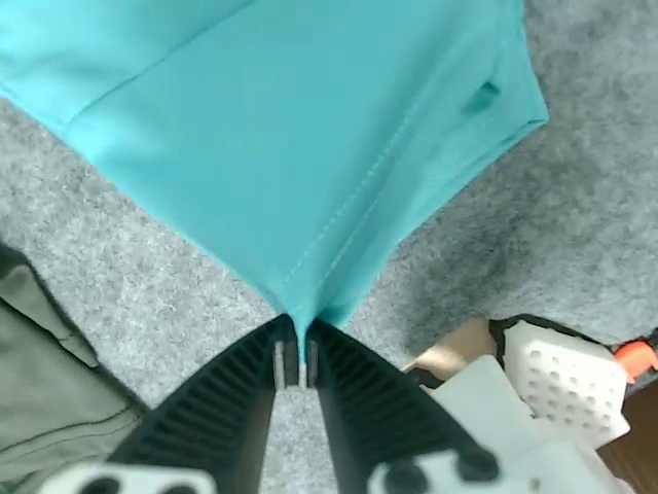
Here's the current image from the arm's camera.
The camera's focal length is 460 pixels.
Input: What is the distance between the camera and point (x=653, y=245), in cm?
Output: 19.8 centimeters
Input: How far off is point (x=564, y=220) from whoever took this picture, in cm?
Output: 18.7 centimeters
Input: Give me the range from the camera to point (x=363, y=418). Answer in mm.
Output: 92 millimeters
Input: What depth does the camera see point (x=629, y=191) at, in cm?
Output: 18.6 centimeters
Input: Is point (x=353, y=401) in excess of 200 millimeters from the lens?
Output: nope
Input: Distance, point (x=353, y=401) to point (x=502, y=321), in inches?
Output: 5.2 inches
